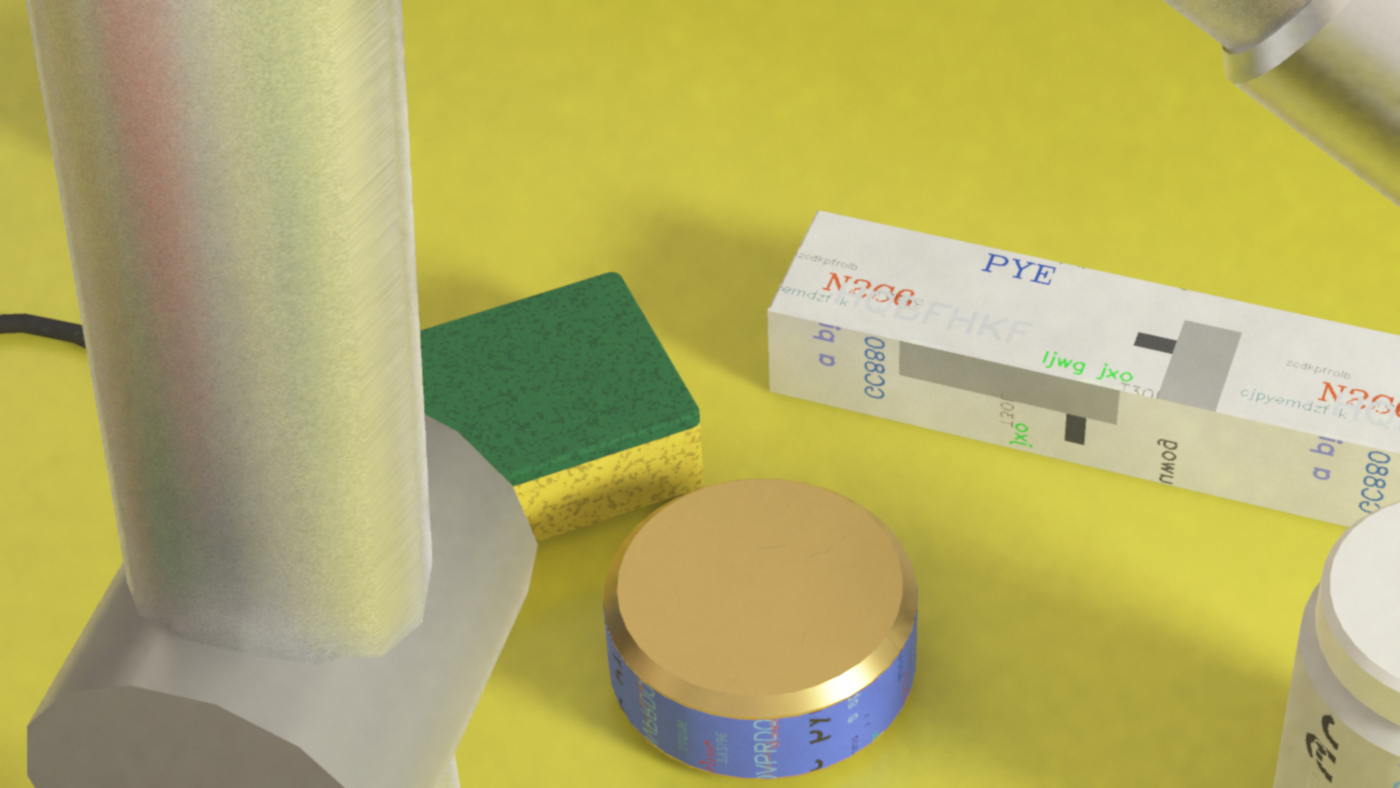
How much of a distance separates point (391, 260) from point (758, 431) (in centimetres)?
37.2

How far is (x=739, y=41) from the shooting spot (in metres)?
1.01

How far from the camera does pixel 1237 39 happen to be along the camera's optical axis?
0.42m

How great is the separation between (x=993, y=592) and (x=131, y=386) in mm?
365

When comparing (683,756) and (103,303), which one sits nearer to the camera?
(103,303)

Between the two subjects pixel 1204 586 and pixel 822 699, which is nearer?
pixel 822 699

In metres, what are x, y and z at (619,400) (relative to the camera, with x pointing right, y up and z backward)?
(-0.023, -0.002, -0.848)

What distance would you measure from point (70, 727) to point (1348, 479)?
1.307 feet

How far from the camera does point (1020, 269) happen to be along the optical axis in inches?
34.49

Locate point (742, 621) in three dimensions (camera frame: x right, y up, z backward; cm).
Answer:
(1.1, -6.1, -78.6)

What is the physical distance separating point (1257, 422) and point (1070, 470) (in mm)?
62

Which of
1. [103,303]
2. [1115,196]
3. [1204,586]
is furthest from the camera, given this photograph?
[1115,196]

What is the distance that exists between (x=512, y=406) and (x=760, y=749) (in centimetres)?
13.4

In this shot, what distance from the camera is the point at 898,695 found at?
79.4cm

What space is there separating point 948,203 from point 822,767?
234mm

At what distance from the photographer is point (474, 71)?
3.303ft

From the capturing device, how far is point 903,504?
86.0 cm

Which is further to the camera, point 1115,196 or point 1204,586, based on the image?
point 1115,196

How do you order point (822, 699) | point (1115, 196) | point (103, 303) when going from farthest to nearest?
point (1115, 196), point (822, 699), point (103, 303)

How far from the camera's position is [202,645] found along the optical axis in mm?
573

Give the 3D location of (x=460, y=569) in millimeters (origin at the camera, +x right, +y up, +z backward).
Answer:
(-49, -36, -609)

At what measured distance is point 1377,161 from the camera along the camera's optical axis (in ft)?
1.37

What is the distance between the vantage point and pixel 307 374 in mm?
519
